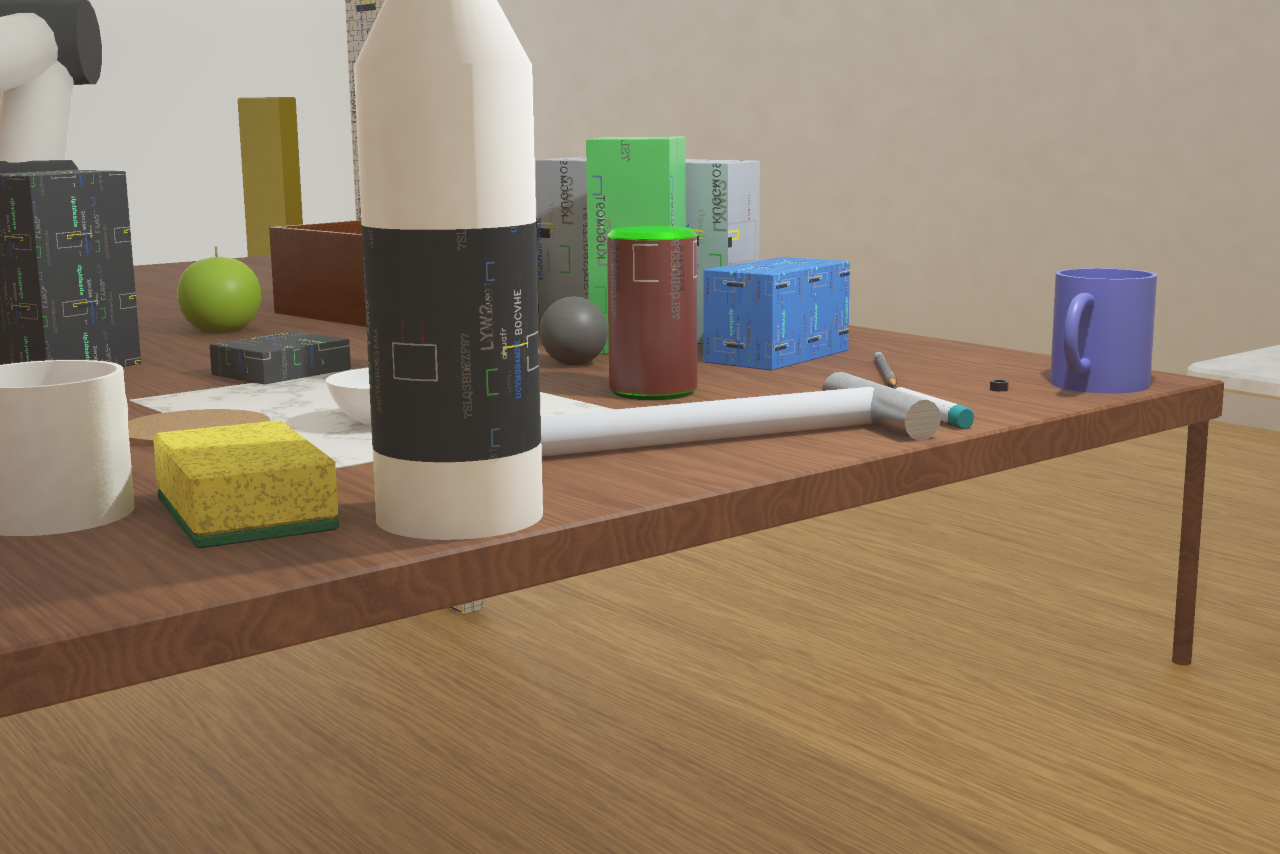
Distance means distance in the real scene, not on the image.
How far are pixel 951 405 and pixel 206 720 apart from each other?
1453mm

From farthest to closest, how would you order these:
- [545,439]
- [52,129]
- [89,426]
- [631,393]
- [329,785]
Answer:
[329,785]
[52,129]
[631,393]
[545,439]
[89,426]

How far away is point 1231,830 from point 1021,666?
542mm

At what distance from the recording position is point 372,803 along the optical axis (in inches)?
73.45

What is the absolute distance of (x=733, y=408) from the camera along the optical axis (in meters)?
0.96

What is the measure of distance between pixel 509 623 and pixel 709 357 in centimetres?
133.9

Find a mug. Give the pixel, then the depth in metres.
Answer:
(63, 447), 0.766 metres

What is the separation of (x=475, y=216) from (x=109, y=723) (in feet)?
5.34

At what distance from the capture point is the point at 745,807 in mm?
1845

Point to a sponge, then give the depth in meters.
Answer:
[245,483], 0.748 meters

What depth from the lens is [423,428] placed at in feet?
2.44

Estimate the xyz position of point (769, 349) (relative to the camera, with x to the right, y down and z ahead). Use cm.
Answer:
(10.4, -6.3, 121.3)

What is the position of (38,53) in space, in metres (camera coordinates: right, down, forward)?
(-0.572, -0.355, 1.430)

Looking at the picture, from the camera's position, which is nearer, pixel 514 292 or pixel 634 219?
pixel 514 292

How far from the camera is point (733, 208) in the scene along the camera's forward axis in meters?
1.32

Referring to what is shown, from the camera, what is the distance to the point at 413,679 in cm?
226.5

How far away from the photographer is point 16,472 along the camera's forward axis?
2.499ft

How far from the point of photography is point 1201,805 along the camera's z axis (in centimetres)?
183.8

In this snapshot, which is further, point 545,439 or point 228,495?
point 545,439
